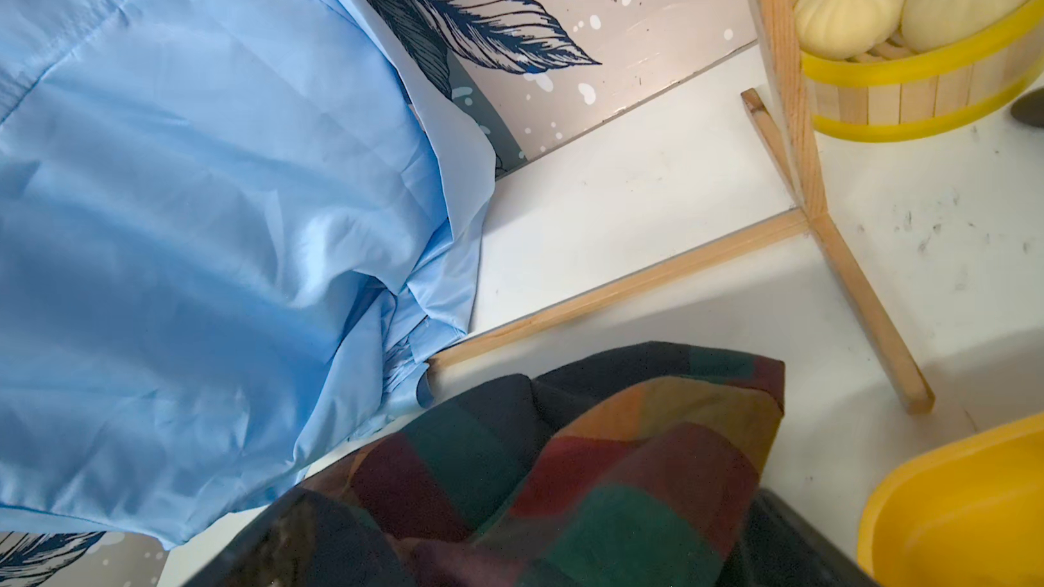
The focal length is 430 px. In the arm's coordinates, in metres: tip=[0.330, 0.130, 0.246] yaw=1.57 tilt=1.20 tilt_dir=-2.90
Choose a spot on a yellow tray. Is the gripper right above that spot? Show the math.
Yellow tray: pixel (966, 543)
Spot straight below the gripper: (636, 548)
Error right in the image ≈ 0.109 m
Error up in the image ≈ 0.013 m
Image right, in the arm's axes = (cos(yaw), sin(yaw)) = (cos(1.57), sin(1.57)) = (0.001, 1.000)
Image up, in the arm's axes = (-sin(yaw), cos(yaw)) = (-1.000, 0.001)
Move = error right · image right + error up · image up = 0.109 · (0.001, 1.000) + 0.013 · (-1.000, 0.001) = (-0.013, 0.109) m
New position = tip + move = (0.330, 0.130) + (-0.013, 0.109) = (0.317, 0.239) m
Distance to move = √((-0.013)² + 0.109²) = 0.110 m
Lined up (within 0.02 m)? 0.110 ≥ 0.02, so no
